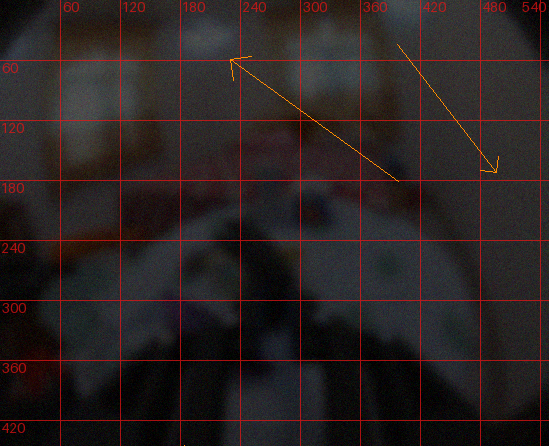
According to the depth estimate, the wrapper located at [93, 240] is 0.18 metres from the camera.
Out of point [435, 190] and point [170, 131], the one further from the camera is point [170, 131].
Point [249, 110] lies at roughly 2.68 metres from the camera.
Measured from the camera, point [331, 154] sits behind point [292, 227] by 1.09 metres.
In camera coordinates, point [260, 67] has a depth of 2.32 metres.
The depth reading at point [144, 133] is 2.03 metres.
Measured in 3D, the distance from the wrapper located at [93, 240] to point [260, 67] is 3.07 metres.
